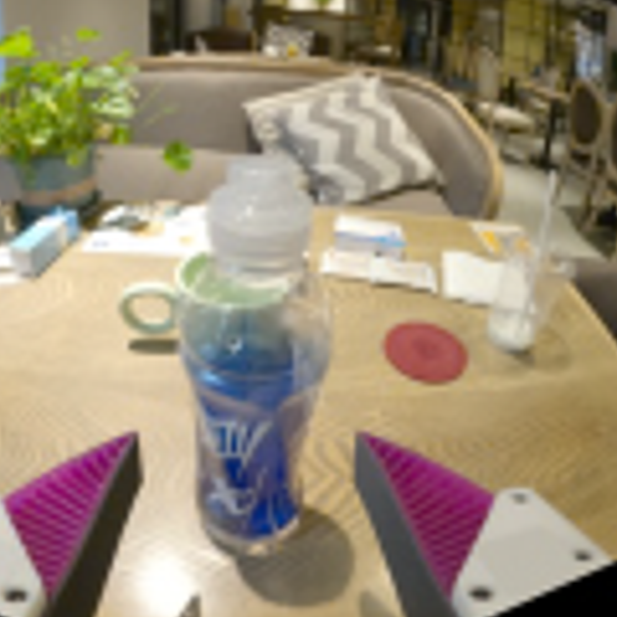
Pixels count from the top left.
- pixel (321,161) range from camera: 1.26 m.
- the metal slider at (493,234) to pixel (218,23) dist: Metal slider not found.
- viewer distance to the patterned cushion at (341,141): 1.27 m.
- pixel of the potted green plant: (33,120)
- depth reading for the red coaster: 0.46 m.
